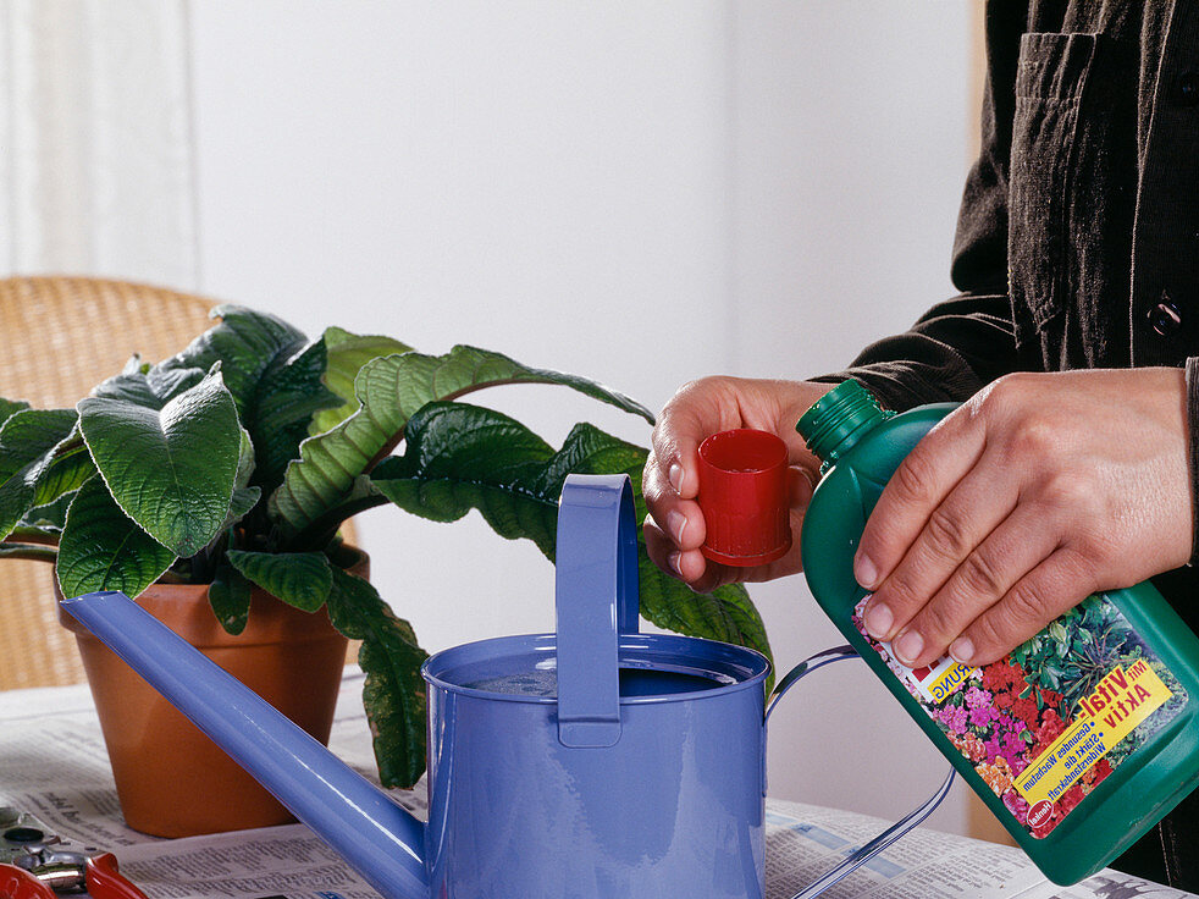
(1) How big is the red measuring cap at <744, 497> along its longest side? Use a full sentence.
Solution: End to end, the red measuring cap at <744, 497> spans about 60 mm.
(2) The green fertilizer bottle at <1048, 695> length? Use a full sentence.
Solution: At its longest, the green fertilizer bottle at <1048, 695> measures roughly 212 mm.
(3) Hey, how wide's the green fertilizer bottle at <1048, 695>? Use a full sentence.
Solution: The width across the green fertilizer bottle at <1048, 695> works out to 105 mm.
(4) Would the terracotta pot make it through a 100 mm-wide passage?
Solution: No.
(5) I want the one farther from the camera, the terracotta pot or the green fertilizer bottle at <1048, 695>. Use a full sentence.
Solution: Of the pair the terracotta pot and the green fertilizer bottle at <1048, 695>, the one farther out is the terracotta pot.
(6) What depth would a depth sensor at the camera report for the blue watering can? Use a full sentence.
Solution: From where the picture was taken, the blue watering can is about 774 mm away.
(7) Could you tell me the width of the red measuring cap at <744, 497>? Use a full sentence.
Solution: Side to side, the width of the red measuring cap at <744, 497> is about 39 mm.
